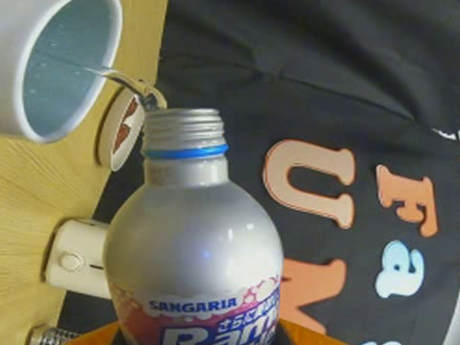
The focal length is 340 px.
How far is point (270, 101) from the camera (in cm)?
90.6
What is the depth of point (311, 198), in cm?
92.1
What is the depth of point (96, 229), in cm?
53.2
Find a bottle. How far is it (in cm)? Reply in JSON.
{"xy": [190, 238], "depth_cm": 9.7}
